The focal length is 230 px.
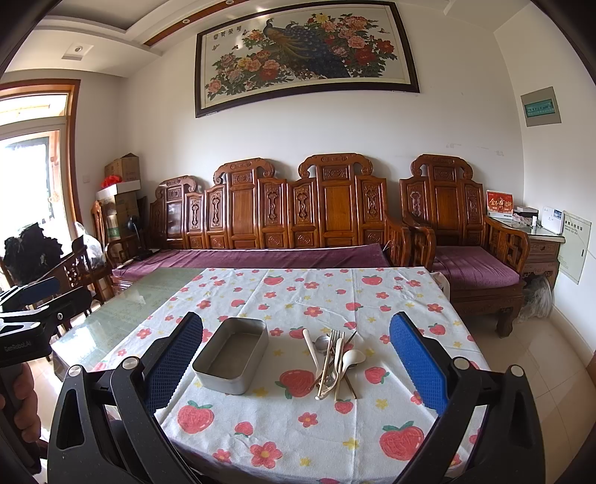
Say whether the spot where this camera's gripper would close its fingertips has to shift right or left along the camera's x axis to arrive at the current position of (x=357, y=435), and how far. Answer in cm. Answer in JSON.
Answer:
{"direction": "right", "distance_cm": 10.2}

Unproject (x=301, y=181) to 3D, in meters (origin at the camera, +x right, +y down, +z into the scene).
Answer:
(0.037, -0.497, 1.585)

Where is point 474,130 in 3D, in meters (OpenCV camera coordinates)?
(1.382, -0.937, 1.187)

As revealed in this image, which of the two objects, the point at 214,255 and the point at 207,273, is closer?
the point at 207,273

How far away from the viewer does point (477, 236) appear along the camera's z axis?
1303 millimetres

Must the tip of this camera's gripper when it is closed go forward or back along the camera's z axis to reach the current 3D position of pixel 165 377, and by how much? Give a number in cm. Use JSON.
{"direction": "back", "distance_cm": 5.7}

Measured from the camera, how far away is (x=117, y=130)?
178.5 centimetres

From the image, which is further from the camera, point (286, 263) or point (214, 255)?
point (214, 255)

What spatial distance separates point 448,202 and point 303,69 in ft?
4.759

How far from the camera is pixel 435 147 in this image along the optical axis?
1.329 metres

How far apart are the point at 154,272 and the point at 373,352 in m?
1.137

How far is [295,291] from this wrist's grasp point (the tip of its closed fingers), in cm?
68.6

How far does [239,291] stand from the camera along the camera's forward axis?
837 mm

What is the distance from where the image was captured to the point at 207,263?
4.826 ft

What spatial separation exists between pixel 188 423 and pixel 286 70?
2.003 metres

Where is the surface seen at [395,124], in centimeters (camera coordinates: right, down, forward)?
(70.8, -90.6, 135.5)

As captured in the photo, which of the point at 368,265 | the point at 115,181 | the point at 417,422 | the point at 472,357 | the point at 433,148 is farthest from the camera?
the point at 115,181

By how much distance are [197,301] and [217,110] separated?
1582 millimetres

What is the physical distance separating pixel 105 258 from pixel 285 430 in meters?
2.010

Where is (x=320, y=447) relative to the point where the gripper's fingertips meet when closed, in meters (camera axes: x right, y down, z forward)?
(0.038, 0.288, 0.146)

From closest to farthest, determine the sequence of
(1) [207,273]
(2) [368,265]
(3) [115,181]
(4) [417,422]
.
1. (4) [417,422]
2. (1) [207,273]
3. (2) [368,265]
4. (3) [115,181]

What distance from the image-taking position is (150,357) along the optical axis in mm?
70

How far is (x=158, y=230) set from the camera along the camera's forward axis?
190.9 centimetres

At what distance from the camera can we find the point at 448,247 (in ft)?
4.331

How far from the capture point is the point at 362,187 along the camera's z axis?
4.890 feet

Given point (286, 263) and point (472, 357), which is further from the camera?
point (286, 263)

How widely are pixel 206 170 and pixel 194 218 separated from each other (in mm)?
422
